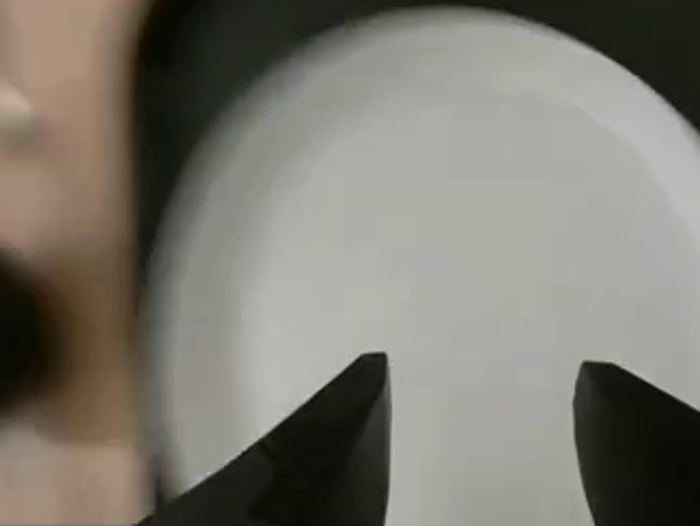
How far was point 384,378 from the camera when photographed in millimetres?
96

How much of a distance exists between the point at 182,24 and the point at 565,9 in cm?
21.2

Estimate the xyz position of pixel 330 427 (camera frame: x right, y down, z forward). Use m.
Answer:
(-0.002, 0.019, 0.079)

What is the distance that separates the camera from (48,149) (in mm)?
450

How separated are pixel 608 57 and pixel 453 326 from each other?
0.120 meters

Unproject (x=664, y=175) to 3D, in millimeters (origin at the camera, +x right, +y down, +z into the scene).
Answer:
(105, -29, 222)

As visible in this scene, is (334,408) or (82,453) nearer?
(334,408)

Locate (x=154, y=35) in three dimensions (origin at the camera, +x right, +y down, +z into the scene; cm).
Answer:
(-10.6, -12.5, 39.4)

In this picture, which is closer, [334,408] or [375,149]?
[334,408]

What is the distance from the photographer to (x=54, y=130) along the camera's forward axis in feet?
1.469

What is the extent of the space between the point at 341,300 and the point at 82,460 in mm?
203

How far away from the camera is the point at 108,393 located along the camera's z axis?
15.86 inches

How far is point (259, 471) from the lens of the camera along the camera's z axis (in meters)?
0.070

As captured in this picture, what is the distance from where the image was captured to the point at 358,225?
0.305m

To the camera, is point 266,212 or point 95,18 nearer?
point 266,212

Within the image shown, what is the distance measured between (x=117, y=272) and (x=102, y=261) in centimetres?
1.5

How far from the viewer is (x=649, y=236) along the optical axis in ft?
0.765

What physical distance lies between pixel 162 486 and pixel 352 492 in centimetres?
30.0

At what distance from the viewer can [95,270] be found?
41.6 cm

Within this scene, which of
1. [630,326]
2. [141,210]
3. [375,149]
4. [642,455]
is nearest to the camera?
[642,455]

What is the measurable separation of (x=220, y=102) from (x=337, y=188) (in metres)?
0.095

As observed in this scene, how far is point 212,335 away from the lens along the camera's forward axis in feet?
1.094

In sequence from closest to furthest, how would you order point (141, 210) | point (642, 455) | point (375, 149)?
point (642, 455) < point (375, 149) < point (141, 210)
